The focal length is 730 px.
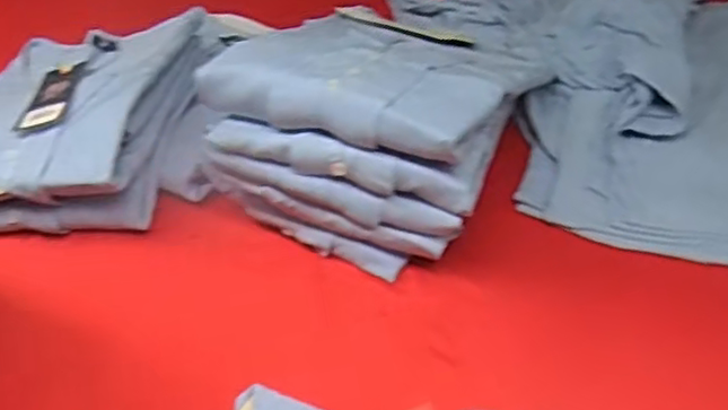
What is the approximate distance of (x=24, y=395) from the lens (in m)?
0.508

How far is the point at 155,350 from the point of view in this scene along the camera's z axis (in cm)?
54.1

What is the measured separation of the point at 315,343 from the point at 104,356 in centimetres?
15.9

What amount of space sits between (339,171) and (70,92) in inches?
11.64

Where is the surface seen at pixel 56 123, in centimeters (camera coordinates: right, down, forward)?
(-26.6, -7.0, 62.8)

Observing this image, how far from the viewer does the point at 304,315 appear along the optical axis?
0.561m

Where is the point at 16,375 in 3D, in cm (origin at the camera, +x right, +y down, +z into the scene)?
(-25.7, 12.6, 52.0)

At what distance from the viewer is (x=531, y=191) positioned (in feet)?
2.080

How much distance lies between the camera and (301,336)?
21.66 inches

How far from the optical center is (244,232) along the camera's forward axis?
0.623m

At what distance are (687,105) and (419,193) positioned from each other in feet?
0.904

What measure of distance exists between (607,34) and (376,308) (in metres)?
0.369

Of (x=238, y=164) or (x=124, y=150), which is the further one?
(x=124, y=150)

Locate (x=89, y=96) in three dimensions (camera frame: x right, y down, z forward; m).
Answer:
(-0.246, -0.096, 0.653)

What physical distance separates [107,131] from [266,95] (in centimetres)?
16.4

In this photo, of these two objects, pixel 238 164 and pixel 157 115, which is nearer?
pixel 238 164

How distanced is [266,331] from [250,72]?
19.4 centimetres

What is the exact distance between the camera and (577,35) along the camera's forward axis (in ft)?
2.447

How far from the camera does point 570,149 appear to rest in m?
0.651

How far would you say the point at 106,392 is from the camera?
51.3 centimetres

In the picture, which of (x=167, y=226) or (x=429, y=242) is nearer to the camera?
(x=429, y=242)
